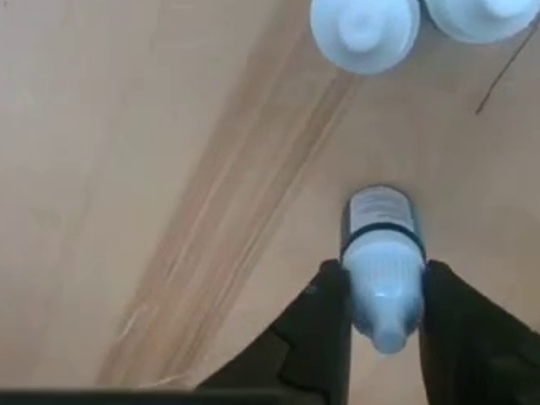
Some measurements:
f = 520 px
Report the depth value at the small pale bottle.
A: 0.06 m
B: 0.04 m
C: 0.10 m
D: 0.03 m
Answer:
C: 0.10 m
For the small pale bottle, is its width over 0.037 m?
A: No
B: Yes
Answer:
A: No
